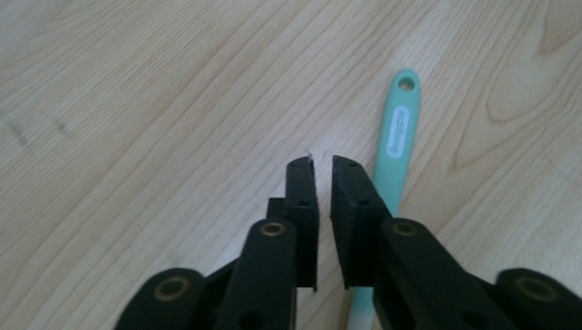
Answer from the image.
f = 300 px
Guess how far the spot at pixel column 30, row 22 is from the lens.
18.4 cm.

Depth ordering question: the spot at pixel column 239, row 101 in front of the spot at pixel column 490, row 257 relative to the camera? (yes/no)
No.

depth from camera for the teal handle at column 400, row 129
13.5 cm.

